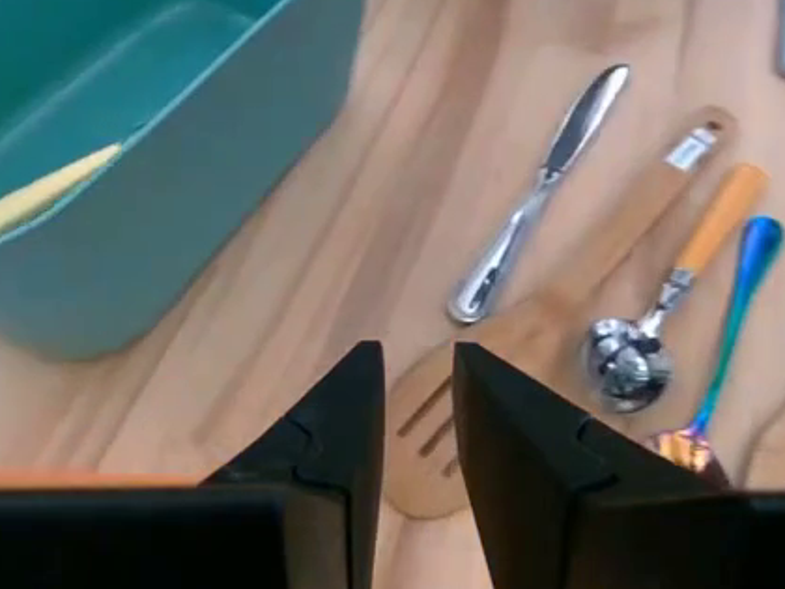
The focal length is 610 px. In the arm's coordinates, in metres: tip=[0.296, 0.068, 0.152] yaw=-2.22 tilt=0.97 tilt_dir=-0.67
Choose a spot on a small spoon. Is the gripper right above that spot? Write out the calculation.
Small spoon: pixel (683, 444)
Spot straight below the gripper: (383, 547)
Gap right in the image: about 0.129 m
Gap up in the image: about 0.040 m
Image right, in the arm's axes = (cos(yaw), sin(yaw)) = (cos(-2.22), sin(-2.22)) = (-0.605, -0.797)
Image up, in the arm's axes = (-sin(yaw), cos(yaw)) = (0.797, -0.605)
Move = gap right * image right + gap up * image up = 0.129 * (-0.605, -0.797) + 0.040 * (0.797, -0.605) = (-0.046, -0.127) m
Target = tip + move = (0.296, 0.068) + (-0.046, -0.127) = (0.250, -0.059) m
Length of the move = sqrt((-0.046)^2 + (-0.127)^2) = 0.135 m
Lined up (within 0.02 m)? 0.135 >= 0.02, so no
